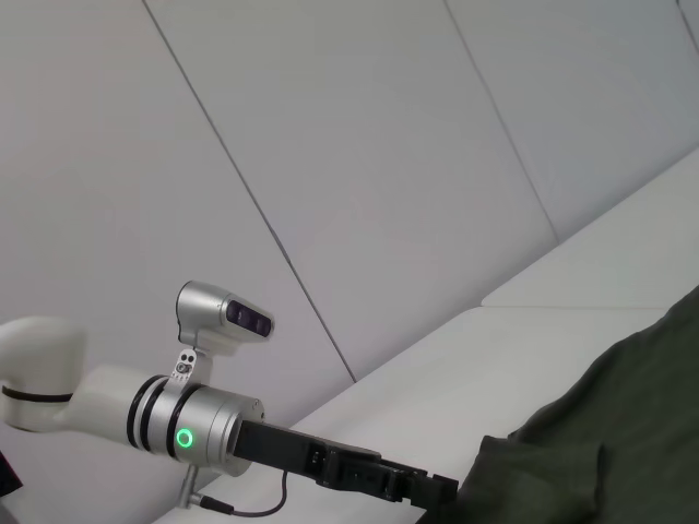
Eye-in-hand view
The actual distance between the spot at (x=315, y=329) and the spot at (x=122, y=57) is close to 0.417 meters.
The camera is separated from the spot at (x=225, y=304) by 0.479 meters.
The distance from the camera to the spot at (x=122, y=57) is 0.807 meters.
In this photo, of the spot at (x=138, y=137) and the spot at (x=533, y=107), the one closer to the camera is the spot at (x=138, y=137).
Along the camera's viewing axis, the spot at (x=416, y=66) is 0.943 meters out.
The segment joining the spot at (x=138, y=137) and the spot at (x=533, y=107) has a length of 0.574 meters.
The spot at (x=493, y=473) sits 0.471 meters from the camera.
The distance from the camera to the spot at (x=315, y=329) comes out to 0.897 meters.
